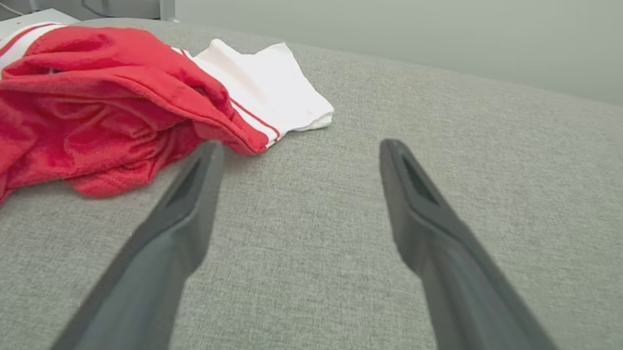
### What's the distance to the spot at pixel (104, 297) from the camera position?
approximately 6.6 cm

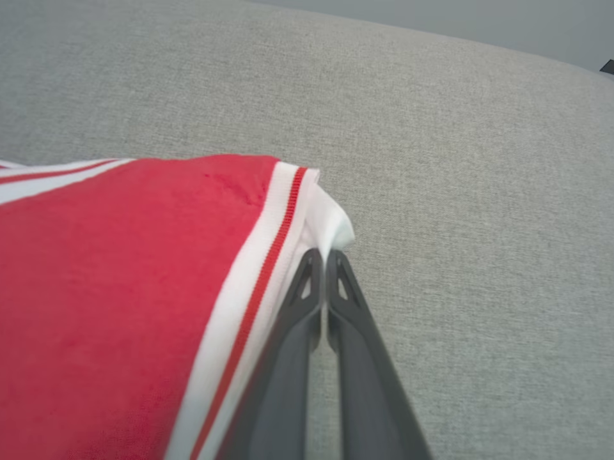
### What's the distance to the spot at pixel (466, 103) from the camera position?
approximately 21.3 cm

